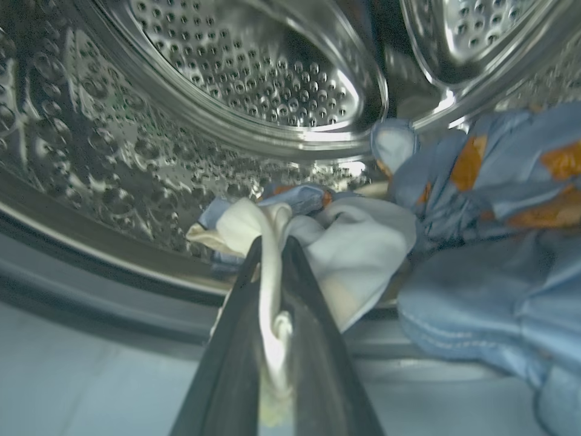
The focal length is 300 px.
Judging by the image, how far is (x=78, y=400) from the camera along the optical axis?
0.357 feet

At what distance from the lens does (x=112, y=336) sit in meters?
0.126

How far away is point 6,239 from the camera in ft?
0.385

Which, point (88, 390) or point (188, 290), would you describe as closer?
point (88, 390)

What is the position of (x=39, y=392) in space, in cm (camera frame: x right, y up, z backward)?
(-9.3, -6.5, -10.4)

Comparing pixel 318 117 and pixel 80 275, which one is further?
pixel 318 117

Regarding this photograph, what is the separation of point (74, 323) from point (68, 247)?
0.037m

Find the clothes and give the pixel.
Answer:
(365, 243)

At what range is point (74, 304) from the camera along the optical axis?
0.406 feet

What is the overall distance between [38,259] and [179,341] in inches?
2.82

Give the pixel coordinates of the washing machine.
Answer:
(82, 151)

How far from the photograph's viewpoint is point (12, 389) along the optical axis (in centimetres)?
9.9

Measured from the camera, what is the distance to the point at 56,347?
114 millimetres

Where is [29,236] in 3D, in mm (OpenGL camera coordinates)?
(-116, -8, -126)

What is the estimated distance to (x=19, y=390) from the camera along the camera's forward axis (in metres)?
0.100

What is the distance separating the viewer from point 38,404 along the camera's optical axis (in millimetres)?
102

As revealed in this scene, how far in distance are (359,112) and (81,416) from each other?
0.356 metres

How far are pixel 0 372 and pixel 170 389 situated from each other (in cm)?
6.1

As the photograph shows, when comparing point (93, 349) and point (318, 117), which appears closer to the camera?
point (93, 349)
